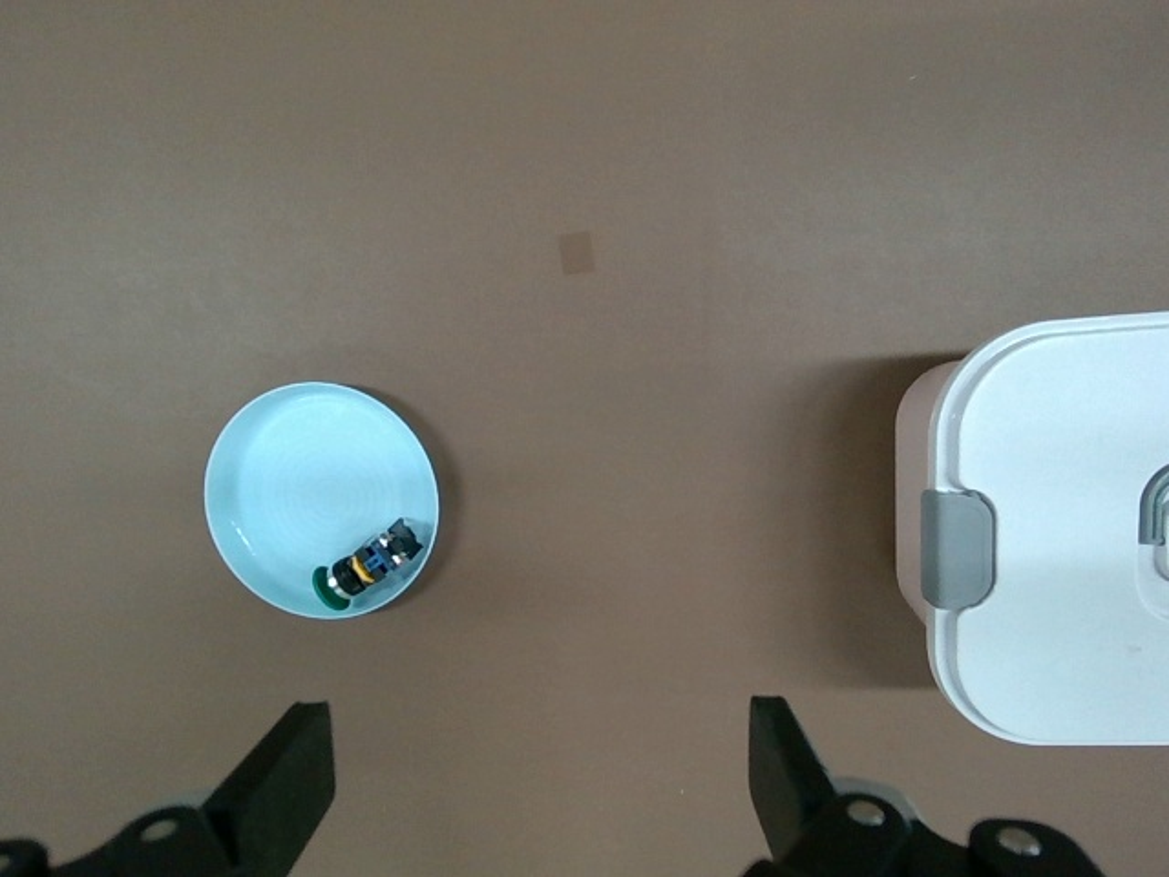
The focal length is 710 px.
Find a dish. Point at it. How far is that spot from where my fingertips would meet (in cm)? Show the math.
Where the fingertips would meet: at (545, 714), depth ≈ 16.4 cm
Dish: at (293, 457), depth ≈ 55.6 cm
Forward = object depth − fingertip depth = 55.6 − 16.4 = 39.2 cm
Right of the fingertips ≈ -22.3 cm
Down from the fingertips ≈ -5.3 cm
Straight-line distance = √(forward² + right² + down²) = √(39.2² + (-22.3)² + (-5.3)²) = 45.4 cm
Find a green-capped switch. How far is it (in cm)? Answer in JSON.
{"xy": [369, 563], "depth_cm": 52.3}
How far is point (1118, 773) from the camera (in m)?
0.544
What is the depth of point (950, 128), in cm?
49.4
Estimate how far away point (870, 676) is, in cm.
54.8
